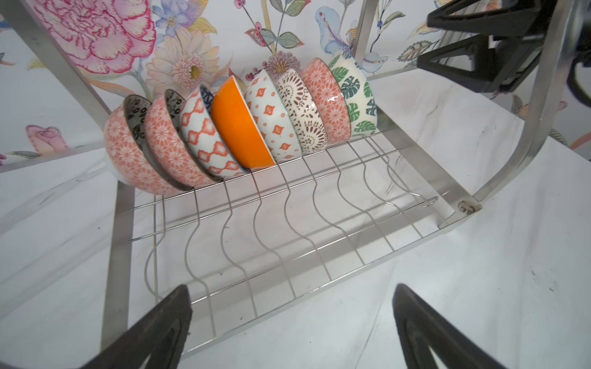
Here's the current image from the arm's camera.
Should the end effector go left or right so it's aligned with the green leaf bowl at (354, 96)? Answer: right
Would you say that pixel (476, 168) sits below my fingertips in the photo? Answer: no
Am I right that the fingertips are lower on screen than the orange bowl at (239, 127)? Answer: yes
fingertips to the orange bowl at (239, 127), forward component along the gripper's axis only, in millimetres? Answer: about 158 mm
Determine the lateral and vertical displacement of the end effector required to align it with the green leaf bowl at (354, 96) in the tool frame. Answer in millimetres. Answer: right 75 mm, then up 59 mm
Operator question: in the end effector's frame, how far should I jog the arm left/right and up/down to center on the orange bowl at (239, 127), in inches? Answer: left 2.2 in, then up 1.4 in
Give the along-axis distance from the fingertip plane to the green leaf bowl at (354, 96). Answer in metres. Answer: about 0.206 m
